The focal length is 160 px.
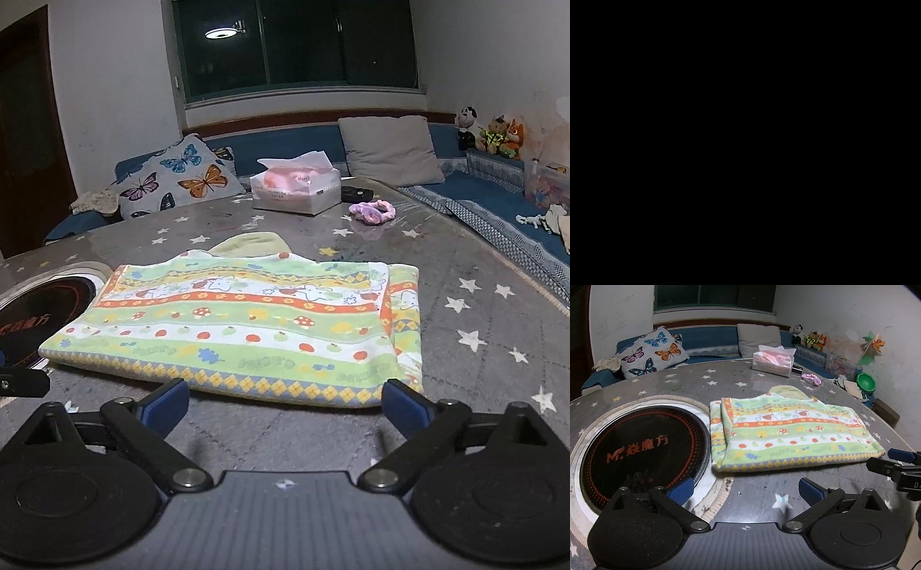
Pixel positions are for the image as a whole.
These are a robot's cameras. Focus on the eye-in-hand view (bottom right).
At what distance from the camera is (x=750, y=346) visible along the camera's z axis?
5.465 ft

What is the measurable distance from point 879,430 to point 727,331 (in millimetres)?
1823

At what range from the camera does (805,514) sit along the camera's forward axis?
67mm

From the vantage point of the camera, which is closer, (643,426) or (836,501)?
(836,501)

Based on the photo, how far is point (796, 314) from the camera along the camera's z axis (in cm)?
191.6

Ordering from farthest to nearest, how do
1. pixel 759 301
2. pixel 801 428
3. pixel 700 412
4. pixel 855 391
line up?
pixel 759 301 → pixel 855 391 → pixel 700 412 → pixel 801 428

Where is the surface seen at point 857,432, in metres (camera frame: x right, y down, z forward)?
(0.219, -0.013, 0.268)

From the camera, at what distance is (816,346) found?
5.929 ft

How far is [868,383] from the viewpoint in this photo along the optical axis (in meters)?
1.337

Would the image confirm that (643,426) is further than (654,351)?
No

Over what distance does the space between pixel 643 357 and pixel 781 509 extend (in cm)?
147.8

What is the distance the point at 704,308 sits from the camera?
1716mm

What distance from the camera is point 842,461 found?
0.211 meters

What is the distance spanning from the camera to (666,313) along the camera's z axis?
1495 mm

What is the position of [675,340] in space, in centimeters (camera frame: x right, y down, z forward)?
(-67.7, -93.5, 123.4)

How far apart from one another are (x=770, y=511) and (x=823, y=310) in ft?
8.056

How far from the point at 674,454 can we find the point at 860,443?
29.7 centimetres
